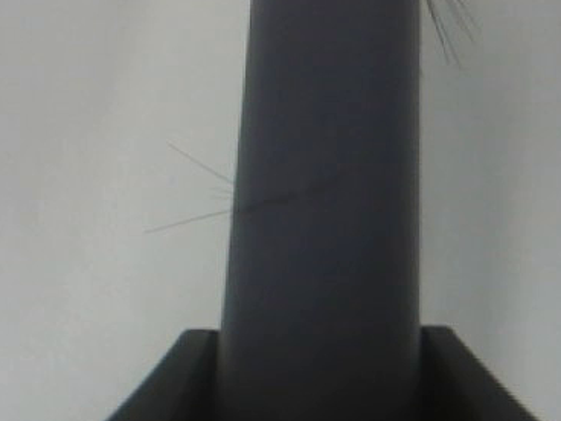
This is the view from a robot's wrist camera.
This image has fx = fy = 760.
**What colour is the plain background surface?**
The background surface is a pale whitish grey.

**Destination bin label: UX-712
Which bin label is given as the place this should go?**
The bin label given is UX-712.

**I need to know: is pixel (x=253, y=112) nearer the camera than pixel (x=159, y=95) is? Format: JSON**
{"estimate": true}

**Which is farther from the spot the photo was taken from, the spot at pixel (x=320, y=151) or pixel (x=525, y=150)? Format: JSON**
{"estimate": "pixel (x=525, y=150)"}

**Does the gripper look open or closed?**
It looks closed on the long bar, with a finger against each side of it.

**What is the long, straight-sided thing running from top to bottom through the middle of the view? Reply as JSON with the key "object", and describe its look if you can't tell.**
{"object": "a long, smooth dark bar, exact identity unclear"}

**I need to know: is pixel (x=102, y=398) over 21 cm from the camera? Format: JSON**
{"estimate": true}

